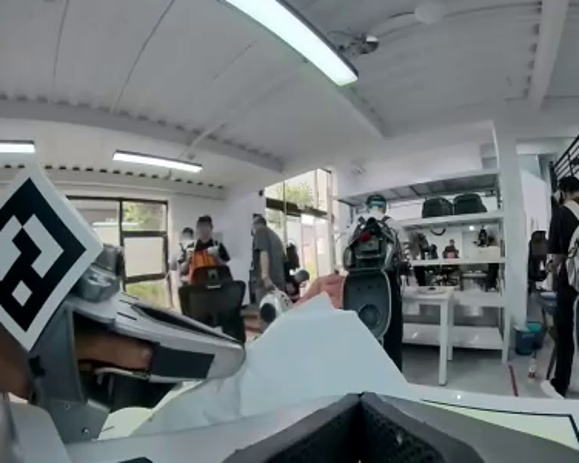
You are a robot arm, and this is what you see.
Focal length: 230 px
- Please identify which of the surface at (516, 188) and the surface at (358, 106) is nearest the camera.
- The surface at (516, 188).
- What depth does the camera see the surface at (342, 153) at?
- 3.4 metres.
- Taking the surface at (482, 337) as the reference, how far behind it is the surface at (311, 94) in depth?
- 0.9 metres.
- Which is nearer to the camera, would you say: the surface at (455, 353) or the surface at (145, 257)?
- The surface at (455, 353).
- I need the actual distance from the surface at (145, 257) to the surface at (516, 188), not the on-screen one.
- 6.0 metres.
